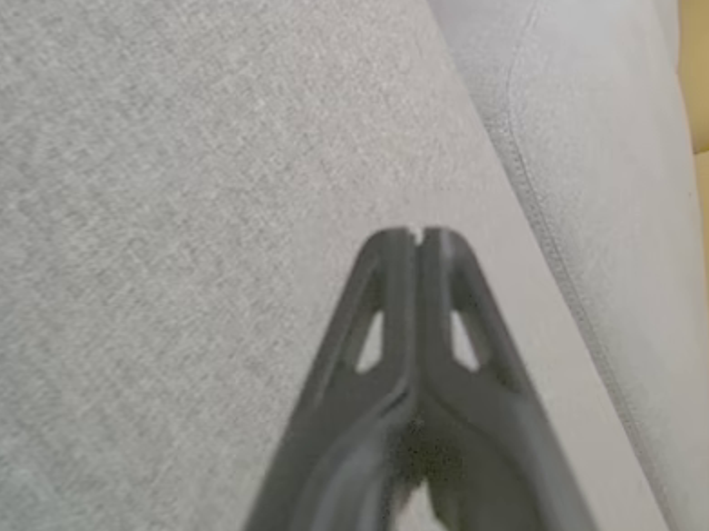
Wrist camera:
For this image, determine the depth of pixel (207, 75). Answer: approx. 21.4 centimetres
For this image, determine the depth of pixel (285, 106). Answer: approx. 24.2 centimetres
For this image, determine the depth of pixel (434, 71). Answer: approx. 36.7 centimetres
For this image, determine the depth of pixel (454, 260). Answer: approx. 9.6 centimetres
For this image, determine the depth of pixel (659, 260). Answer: approx. 80.1 centimetres
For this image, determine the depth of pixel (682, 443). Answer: approx. 76.9 centimetres
